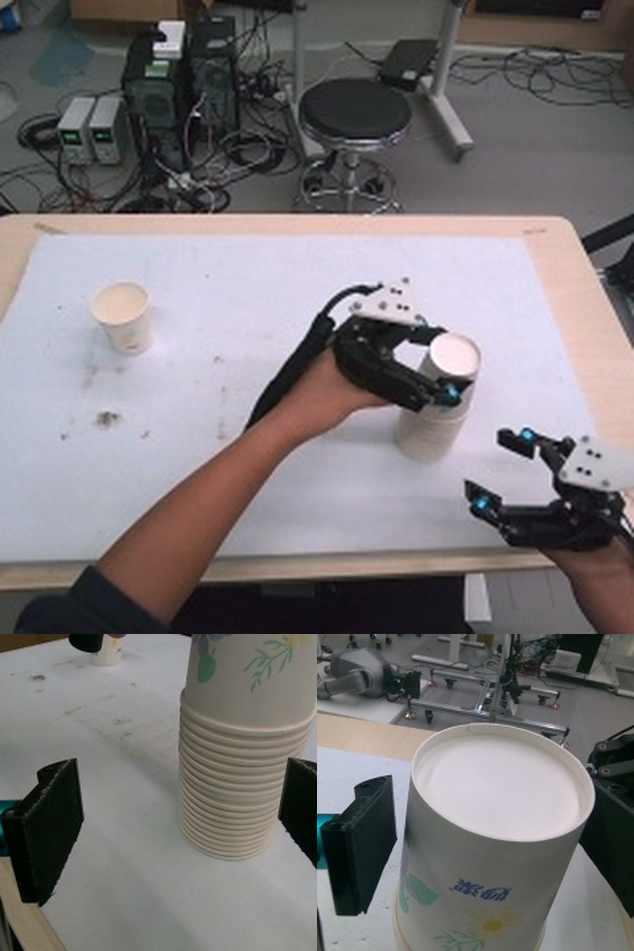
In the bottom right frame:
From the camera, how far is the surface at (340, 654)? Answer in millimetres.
1635 millimetres
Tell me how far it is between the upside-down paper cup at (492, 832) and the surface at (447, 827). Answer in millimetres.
11 millimetres
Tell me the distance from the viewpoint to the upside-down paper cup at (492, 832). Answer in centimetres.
6.7 centimetres
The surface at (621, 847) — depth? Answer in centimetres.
8.4 centimetres
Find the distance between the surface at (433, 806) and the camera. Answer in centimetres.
6.6 centimetres
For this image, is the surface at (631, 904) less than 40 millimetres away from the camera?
no
